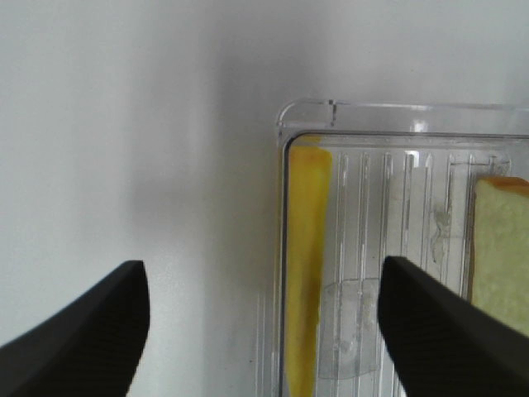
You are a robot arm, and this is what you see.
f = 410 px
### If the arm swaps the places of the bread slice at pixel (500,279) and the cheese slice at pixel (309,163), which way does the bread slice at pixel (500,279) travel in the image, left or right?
left

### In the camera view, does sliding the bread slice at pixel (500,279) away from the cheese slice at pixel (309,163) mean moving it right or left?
right

